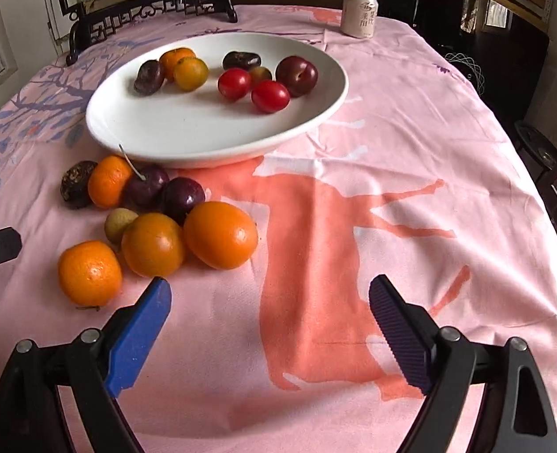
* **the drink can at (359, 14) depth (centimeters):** 35
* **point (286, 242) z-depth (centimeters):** 16
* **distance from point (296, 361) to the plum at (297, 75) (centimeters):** 22
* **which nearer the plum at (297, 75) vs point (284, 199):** point (284, 199)
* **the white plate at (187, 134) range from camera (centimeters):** 21
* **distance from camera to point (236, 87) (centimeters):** 22
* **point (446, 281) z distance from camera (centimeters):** 14
